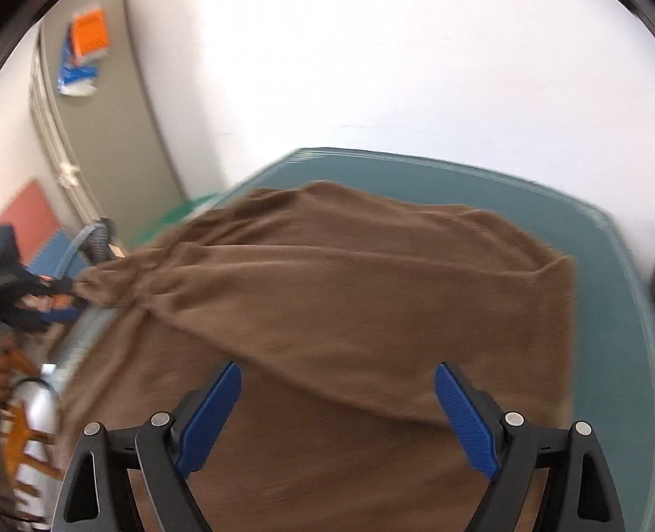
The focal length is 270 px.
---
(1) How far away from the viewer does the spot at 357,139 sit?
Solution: 53.8 cm
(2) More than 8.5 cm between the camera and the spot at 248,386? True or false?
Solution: true
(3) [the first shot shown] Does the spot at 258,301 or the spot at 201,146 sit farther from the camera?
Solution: the spot at 201,146
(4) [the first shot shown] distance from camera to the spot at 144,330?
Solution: 21.4 cm
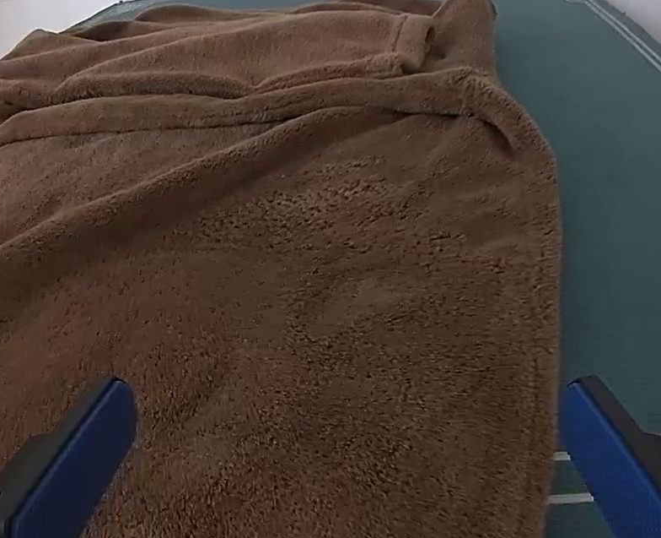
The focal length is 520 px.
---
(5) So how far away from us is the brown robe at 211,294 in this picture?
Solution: 19.7 cm
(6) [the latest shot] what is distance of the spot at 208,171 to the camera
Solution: 24.2 cm
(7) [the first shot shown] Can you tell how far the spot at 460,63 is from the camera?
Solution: 31.7 cm
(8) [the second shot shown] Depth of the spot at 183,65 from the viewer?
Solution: 32.7 cm
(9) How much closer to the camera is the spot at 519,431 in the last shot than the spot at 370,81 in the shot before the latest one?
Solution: 28.4 cm
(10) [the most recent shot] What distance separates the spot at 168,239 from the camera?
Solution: 22.2 cm
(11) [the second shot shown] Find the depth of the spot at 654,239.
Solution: 20.2 cm
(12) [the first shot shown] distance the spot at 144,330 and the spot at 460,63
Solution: 57.7 cm
